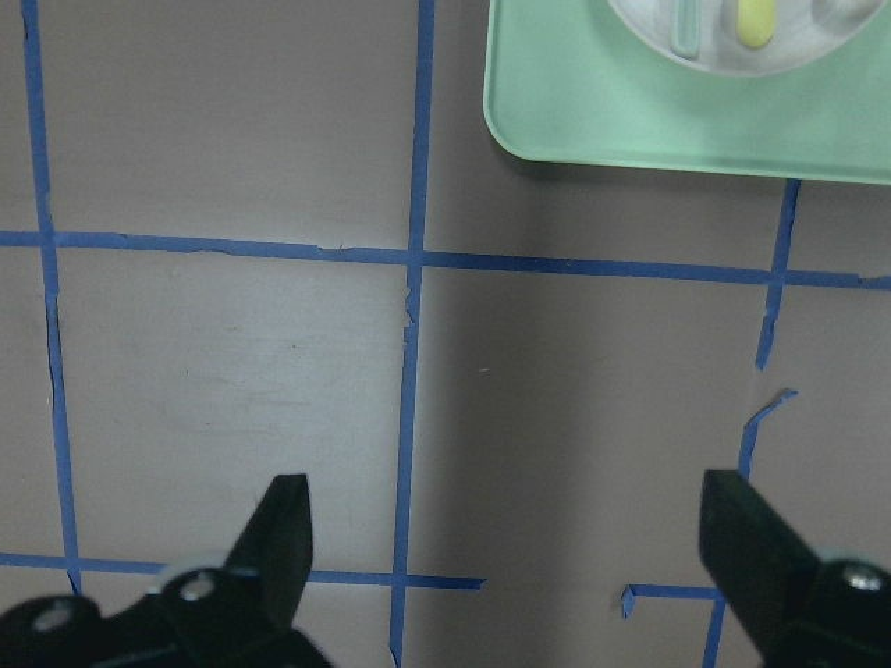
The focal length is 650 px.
**Estimate the gripper-frame move that brings the fingertips to the plate at 698,34. Report lengths in cm. Format: JSON Positive means left and down and forward.**
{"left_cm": -12.7, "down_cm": -16.5, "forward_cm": 27.2}

